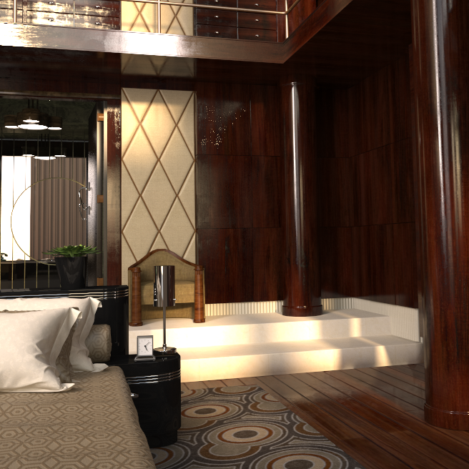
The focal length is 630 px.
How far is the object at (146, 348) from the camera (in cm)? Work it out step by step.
Opposite edges: (145, 335), (145, 361)
Real size ≈ 10.9 cm
Apparent size = 361 - 335 = 26 px
Distance = focal length · real size / apparent size = 630 · 10.9 / 26 = 264.1 cm
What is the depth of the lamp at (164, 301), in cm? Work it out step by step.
Opposite edges: (164, 265), (164, 354)
Real size ≈ 39.9 cm
Apparent size = 354 - 265 = 89 px
Distance = focal length · real size / apparent size = 630 · 39.9 / 89 = 282.4 cm
